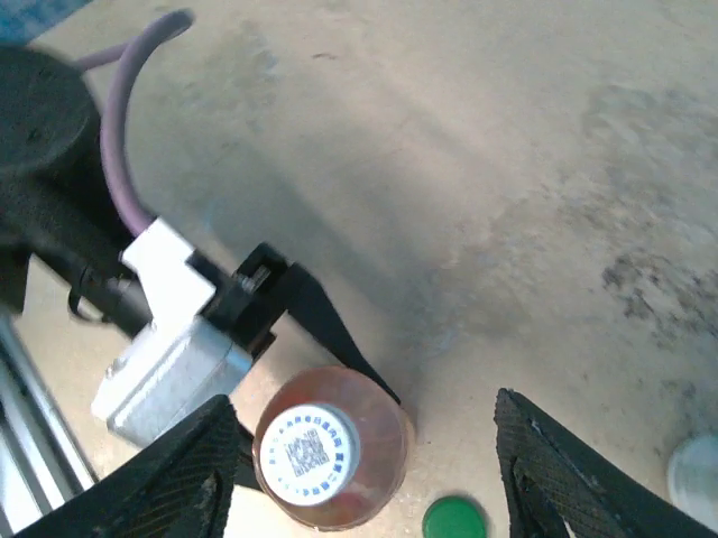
how far left-right is the green cap seen at (454, 518) relative to the hand

right by 59 millimetres

Tell the distance of the fingers tips to the white cap seen at (305, 451).

roughly 52 millimetres

Compute the depth of the green cap seen at (454, 518) in camera coordinates.

roughly 283 millimetres

